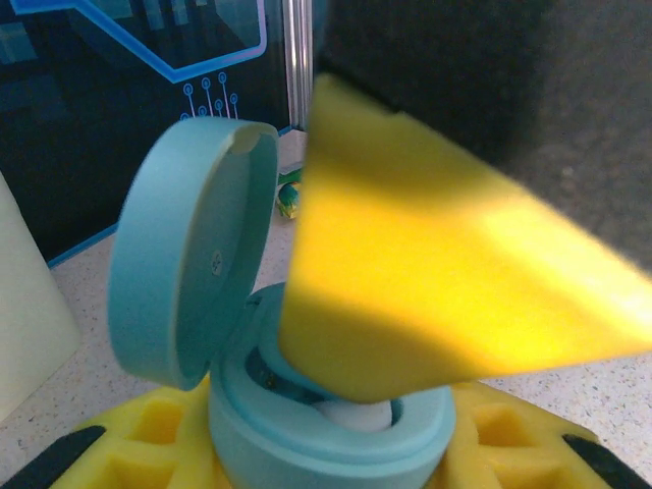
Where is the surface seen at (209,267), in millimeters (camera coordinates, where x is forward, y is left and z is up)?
(72, 21, -4)

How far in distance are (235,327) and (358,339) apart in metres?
0.033

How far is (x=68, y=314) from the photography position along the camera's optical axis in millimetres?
355

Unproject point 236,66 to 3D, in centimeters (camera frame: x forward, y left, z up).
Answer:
(66.2, 14.9, 29.7)

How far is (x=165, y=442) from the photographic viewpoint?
7.0cm

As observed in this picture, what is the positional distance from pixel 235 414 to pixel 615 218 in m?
0.048

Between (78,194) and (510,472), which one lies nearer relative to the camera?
(510,472)

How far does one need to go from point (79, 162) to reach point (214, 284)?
20.14 inches

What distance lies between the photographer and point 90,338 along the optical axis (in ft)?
1.236

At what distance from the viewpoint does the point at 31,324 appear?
0.313 meters

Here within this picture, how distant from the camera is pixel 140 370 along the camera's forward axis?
52mm

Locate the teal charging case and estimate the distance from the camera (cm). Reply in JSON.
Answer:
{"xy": [326, 438], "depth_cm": 4.9}

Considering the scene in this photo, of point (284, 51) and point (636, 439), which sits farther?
point (284, 51)

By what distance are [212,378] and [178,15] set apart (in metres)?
0.617

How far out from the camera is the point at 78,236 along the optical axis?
51.5 cm

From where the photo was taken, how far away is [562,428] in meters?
0.061

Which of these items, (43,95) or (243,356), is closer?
(243,356)

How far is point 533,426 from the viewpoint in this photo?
6.1 centimetres
